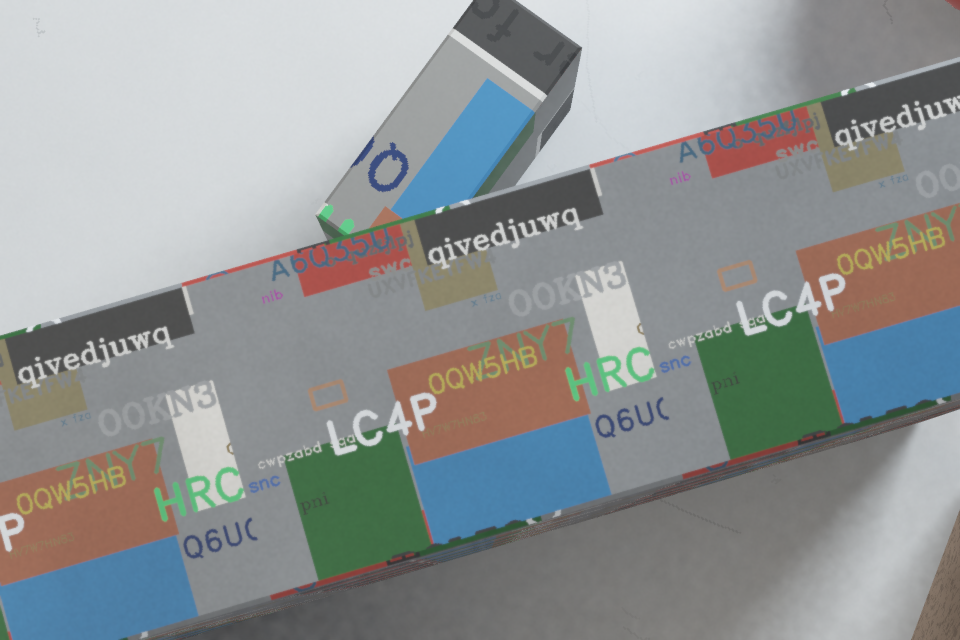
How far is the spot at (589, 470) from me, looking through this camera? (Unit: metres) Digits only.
0.403
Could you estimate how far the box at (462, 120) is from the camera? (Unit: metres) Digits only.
0.625
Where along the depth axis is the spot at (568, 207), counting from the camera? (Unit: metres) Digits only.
0.407
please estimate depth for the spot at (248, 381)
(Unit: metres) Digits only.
0.404
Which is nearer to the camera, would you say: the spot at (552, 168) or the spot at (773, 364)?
spot at (773, 364)
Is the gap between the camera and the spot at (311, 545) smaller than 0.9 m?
yes
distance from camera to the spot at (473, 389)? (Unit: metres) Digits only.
0.404
